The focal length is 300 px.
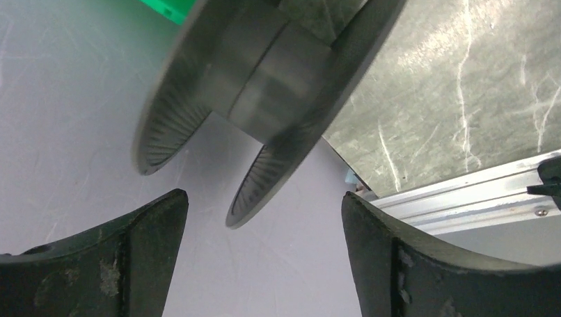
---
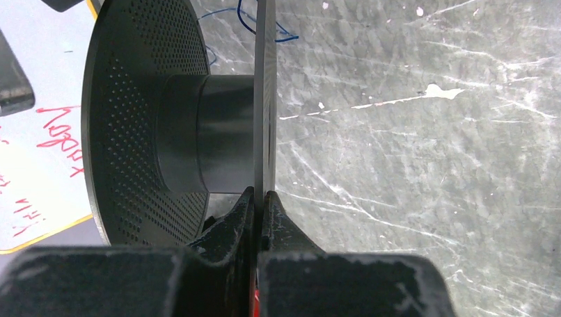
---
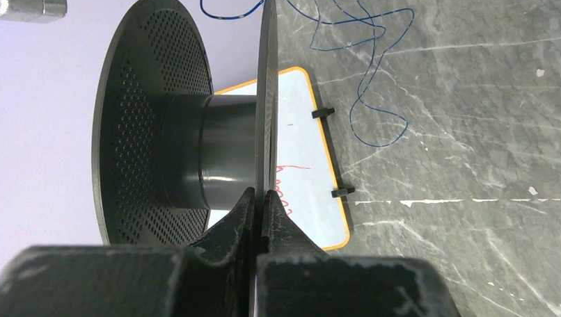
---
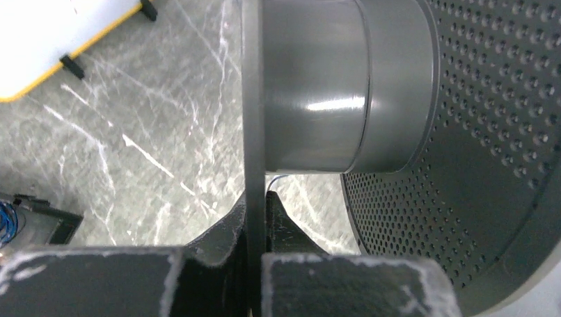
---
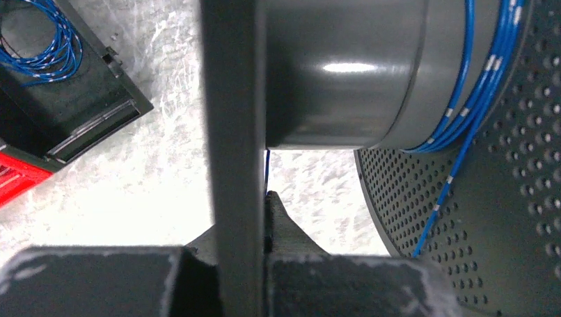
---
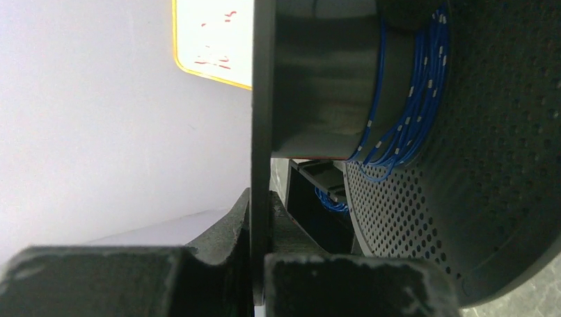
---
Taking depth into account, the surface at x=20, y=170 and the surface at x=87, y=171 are 10.3 cm apart.
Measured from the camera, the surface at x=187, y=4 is 44.3 cm away.
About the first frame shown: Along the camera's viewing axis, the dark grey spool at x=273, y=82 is 18.0 cm out.
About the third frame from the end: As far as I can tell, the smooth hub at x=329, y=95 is 10.3 cm from the camera.
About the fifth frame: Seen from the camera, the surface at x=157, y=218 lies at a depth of 37.8 cm.
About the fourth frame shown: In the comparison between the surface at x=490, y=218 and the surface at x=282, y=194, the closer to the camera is the surface at x=490, y=218.
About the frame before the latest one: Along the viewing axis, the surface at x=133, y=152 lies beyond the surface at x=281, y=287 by 32.0 cm.
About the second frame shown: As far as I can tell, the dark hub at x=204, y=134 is 16.4 cm from the camera.
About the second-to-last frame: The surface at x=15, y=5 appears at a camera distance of 28.5 cm.
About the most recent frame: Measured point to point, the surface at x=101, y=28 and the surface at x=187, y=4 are 13.1 cm apart.
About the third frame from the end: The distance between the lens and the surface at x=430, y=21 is 10.6 cm.
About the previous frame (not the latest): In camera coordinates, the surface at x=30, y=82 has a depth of 29.9 cm.
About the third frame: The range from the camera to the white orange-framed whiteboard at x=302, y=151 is 57.1 cm.
